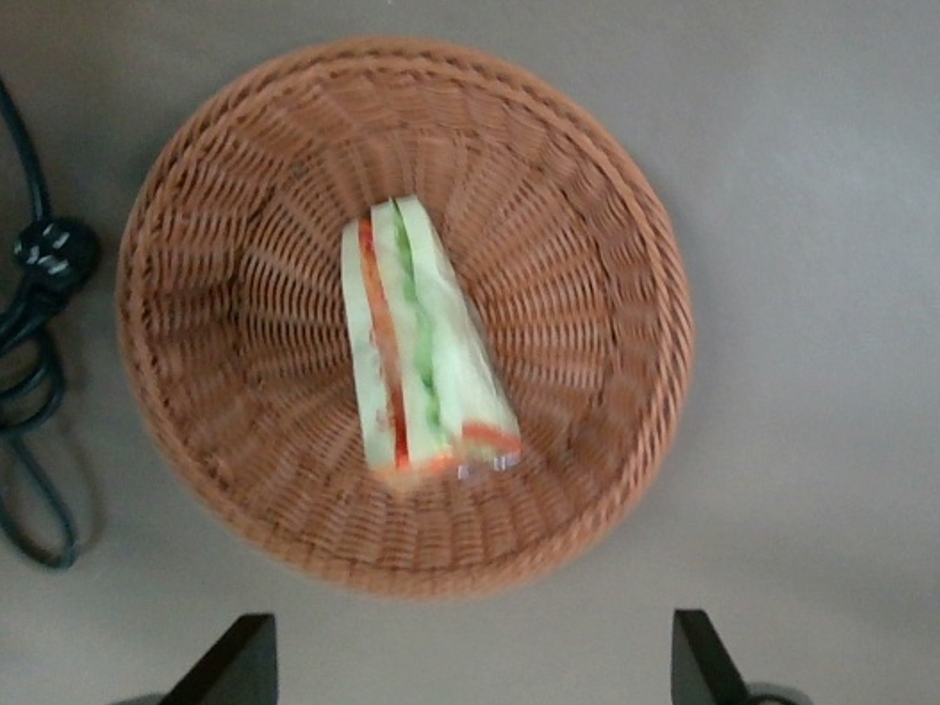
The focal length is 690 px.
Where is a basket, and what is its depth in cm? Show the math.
Position in the image: (585, 213)
Endpoints: (220, 94), (591, 540)
Span in pixels = √((591 − 220)² + (540 − 94)²) = 580 px
True span ≈ 28.9 cm
Distance = focal length × true span / span in pixels = 690 × 28.9 / 580 = 34.4 cm
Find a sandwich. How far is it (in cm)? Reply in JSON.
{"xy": [423, 347], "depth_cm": 31.1}
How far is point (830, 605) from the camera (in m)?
0.445
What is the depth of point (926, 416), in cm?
41.2
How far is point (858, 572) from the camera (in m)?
0.438
